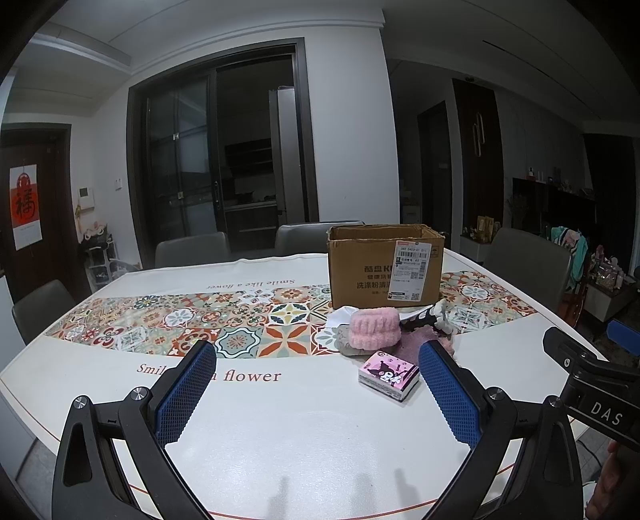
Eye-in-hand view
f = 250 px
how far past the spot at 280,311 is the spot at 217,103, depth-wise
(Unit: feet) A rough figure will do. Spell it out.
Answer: three feet
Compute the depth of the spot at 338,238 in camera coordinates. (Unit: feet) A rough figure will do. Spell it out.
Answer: two feet
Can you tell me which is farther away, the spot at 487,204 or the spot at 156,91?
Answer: the spot at 487,204
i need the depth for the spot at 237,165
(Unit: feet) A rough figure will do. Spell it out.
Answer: eleven feet
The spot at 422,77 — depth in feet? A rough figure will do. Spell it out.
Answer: seven feet
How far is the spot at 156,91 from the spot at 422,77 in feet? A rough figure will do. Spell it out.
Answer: ten feet
